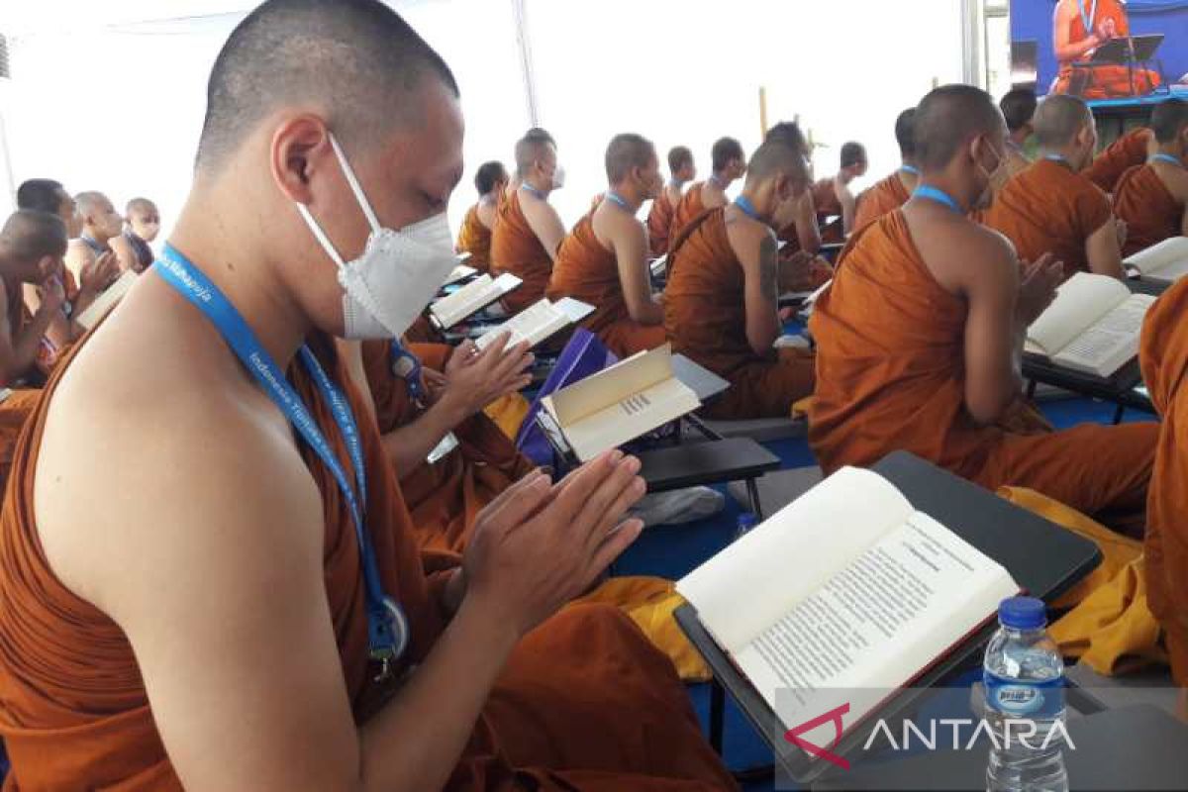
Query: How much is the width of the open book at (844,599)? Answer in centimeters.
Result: 27.0 centimeters.
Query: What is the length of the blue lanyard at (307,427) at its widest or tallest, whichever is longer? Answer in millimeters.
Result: 414 millimeters.
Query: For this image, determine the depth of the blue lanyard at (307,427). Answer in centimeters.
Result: 122.7 centimeters.
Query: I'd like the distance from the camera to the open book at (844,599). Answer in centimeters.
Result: 123.2 centimeters.
